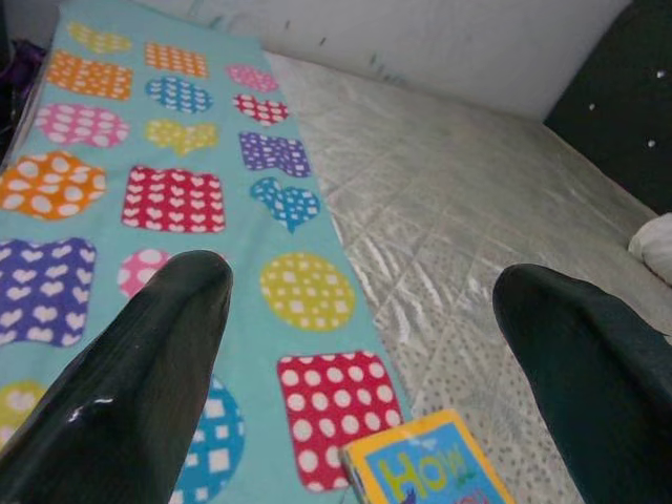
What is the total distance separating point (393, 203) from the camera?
2.720 ft

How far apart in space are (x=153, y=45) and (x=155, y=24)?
12.9 centimetres

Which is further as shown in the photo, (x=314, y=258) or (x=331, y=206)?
(x=331, y=206)

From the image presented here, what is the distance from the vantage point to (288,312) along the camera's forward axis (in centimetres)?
52.2

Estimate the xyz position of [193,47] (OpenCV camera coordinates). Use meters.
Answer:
(-0.354, -0.485, 1.008)

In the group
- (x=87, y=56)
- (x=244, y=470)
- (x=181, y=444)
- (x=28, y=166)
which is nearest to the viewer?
(x=181, y=444)

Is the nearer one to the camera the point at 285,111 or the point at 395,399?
the point at 395,399

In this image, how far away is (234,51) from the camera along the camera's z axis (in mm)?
1090

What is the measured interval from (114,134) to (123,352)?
0.700 m

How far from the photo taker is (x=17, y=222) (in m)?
0.470

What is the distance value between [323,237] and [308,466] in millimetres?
348

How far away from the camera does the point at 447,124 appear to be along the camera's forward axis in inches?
52.01

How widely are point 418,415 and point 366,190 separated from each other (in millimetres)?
461

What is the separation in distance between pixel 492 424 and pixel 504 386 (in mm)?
69

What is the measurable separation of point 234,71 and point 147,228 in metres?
0.606

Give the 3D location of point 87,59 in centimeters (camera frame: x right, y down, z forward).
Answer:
(-47.5, -35.7, 78.7)

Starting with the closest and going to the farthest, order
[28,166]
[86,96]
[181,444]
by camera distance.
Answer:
1. [181,444]
2. [28,166]
3. [86,96]

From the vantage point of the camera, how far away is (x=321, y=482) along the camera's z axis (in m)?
0.387

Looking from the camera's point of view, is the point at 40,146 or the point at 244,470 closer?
the point at 244,470

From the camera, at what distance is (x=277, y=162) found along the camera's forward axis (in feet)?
2.555

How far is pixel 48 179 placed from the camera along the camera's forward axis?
0.531 m

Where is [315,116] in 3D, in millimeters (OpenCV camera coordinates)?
(-63, -319, 1004)

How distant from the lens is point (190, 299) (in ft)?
0.250
